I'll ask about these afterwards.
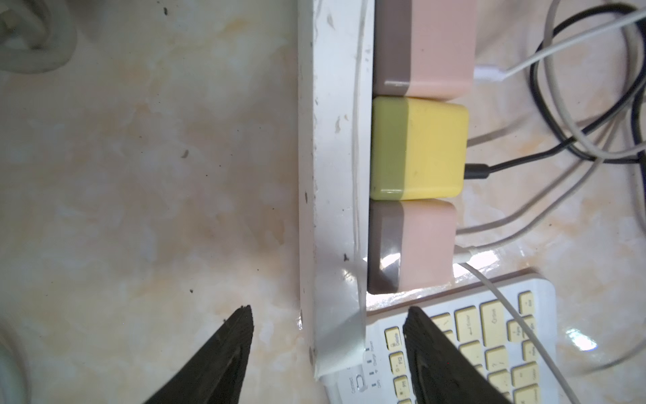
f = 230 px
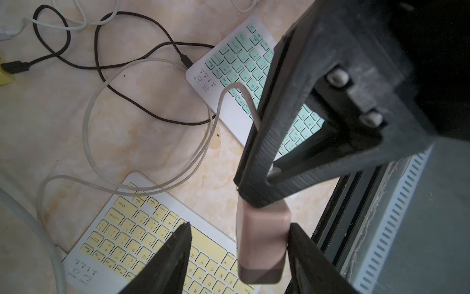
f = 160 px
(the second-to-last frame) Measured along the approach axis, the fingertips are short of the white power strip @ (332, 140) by 0.024 meters.
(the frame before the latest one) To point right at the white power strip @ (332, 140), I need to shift 0.003 meters right and 0.066 meters up.
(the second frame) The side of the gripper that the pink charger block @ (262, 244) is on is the right.
